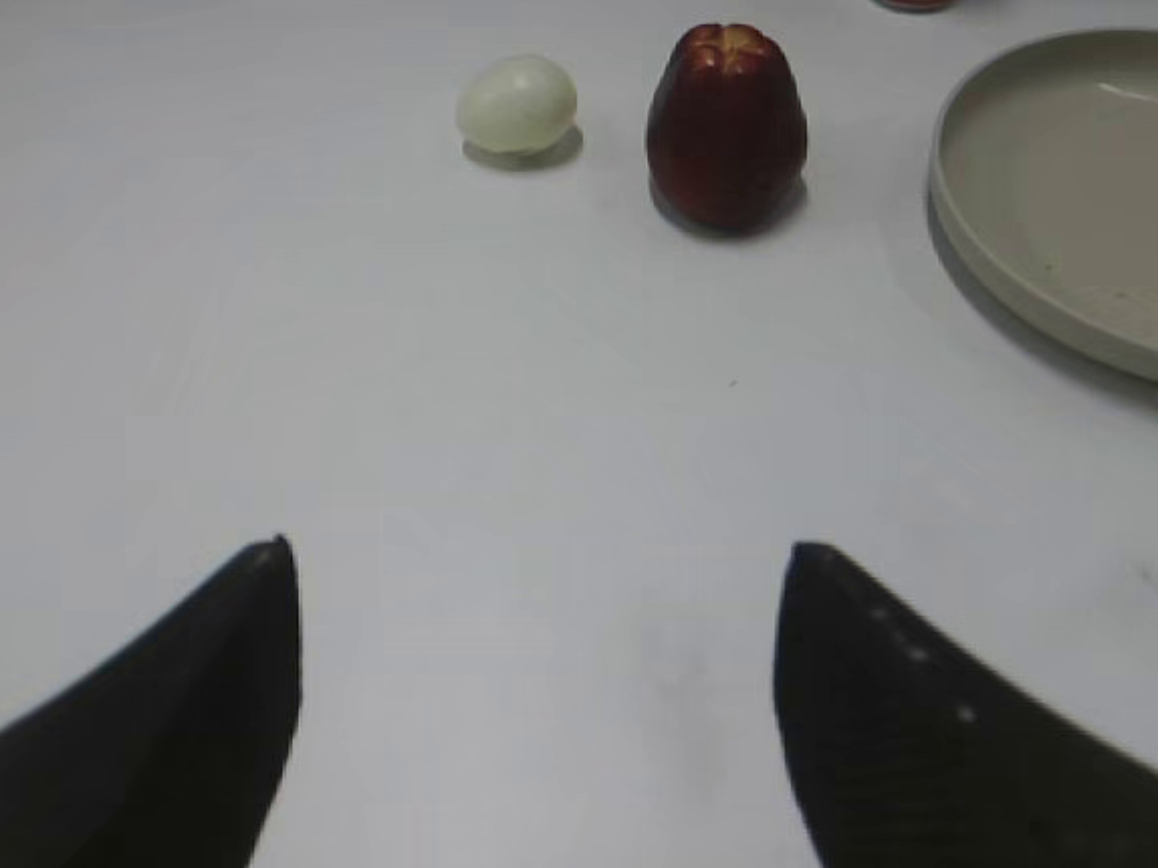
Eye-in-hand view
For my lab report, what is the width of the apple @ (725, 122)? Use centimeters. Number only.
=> 6.1
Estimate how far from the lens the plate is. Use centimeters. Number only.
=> 42.8
